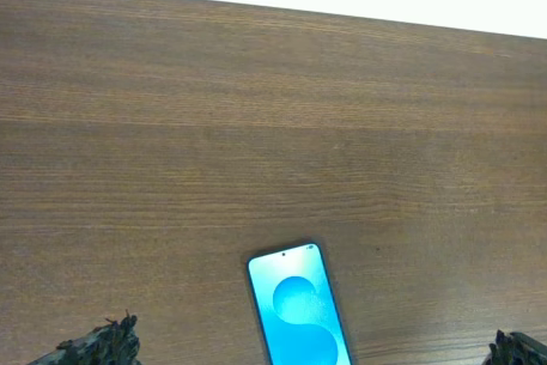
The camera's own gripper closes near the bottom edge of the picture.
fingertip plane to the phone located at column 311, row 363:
19.7 cm
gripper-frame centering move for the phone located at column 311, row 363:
left by 0.9 cm, then down by 21.8 cm
